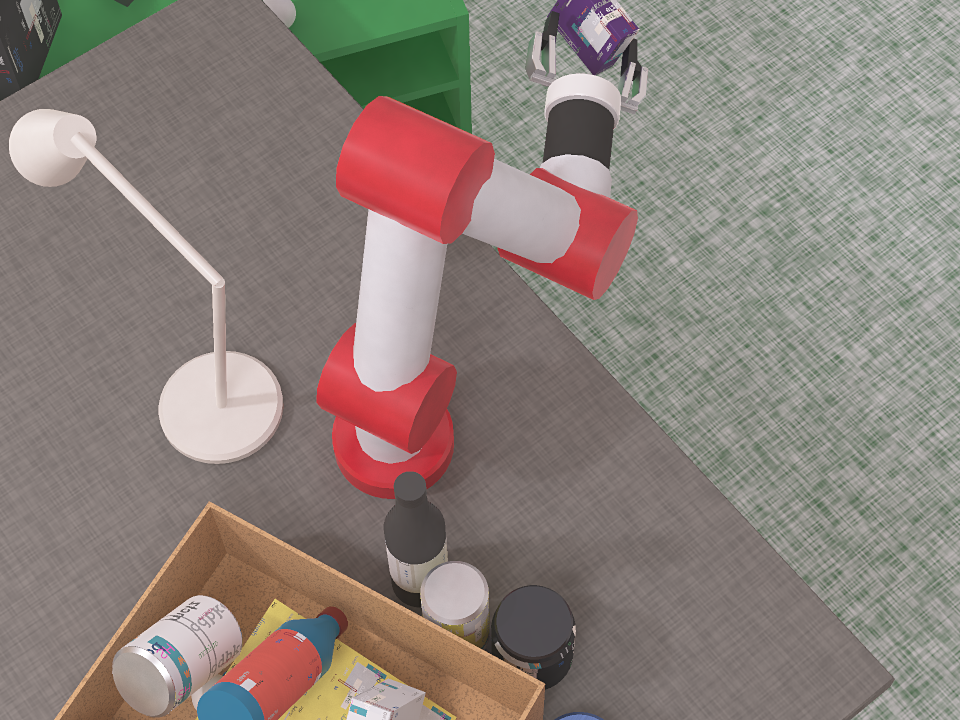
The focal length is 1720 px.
Out of the spot at <625, 157> and the jar seen at <535, 633>, closest to the camera is the jar seen at <535, 633>.
Measured point to point, the jar seen at <535, 633> and the bottle seen at <413, 537> are fifteen centimetres apart.
Relative to the camera, the can seen at <177, 656> sits at a depth of one hundred fifty-seven centimetres.
The z-distance from the camera to the bottle seen at <413, 537> is one hundred sixty-four centimetres.
